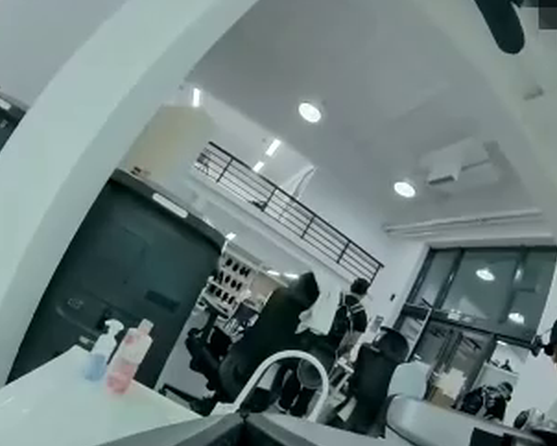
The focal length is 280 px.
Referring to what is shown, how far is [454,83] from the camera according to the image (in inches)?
169.94

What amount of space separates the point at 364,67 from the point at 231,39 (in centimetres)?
267.4

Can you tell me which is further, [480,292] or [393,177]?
[393,177]

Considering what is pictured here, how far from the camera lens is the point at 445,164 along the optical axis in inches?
219.35

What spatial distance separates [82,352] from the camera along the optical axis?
0.584 metres

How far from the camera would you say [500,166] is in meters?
4.878

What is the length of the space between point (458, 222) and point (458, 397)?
148.87 inches

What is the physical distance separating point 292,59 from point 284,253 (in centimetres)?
424.7

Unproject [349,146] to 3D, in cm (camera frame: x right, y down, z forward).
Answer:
(168.1, -183.7, 661.3)

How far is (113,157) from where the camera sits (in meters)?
0.758

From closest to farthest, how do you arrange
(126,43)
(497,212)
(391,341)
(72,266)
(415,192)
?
(126,43)
(72,266)
(391,341)
(497,212)
(415,192)

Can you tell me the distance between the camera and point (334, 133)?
254.34 inches

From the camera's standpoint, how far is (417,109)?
5086 millimetres

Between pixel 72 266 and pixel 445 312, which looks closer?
pixel 72 266

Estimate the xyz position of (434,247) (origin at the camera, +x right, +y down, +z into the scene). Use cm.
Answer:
(420.4, 55.5, 706.7)

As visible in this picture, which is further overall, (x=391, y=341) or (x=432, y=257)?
(x=432, y=257)

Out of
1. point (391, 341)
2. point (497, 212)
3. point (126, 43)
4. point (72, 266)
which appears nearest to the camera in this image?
point (126, 43)

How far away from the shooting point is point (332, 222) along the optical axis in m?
7.211

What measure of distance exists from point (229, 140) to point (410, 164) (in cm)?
422.6

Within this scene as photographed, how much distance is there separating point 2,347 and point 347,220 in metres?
7.326

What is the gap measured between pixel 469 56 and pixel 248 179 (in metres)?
5.037

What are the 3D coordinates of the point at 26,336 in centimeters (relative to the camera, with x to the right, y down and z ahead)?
(-84.4, 34.8, 66.3)

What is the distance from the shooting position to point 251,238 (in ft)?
21.618
